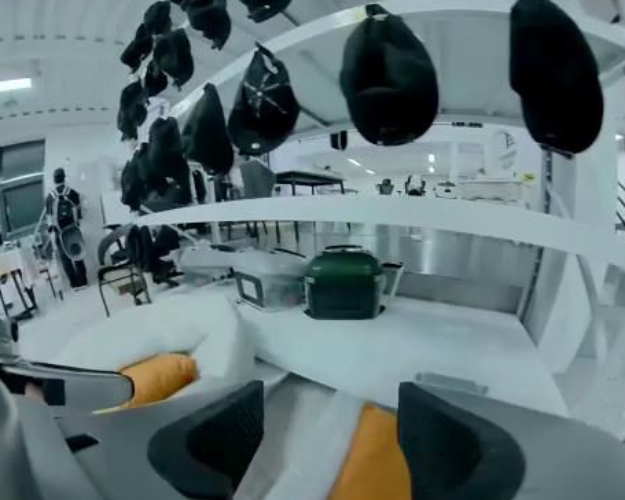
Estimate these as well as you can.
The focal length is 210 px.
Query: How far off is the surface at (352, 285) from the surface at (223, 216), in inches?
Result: roughly 18.9 inches
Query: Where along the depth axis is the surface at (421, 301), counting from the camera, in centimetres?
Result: Close to 86.0 centimetres.
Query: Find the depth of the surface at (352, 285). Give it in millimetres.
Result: Looks like 732 millimetres.
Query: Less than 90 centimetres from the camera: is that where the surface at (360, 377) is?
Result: Yes.
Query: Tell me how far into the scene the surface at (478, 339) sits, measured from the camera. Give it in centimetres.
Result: Looks like 55.0 centimetres.
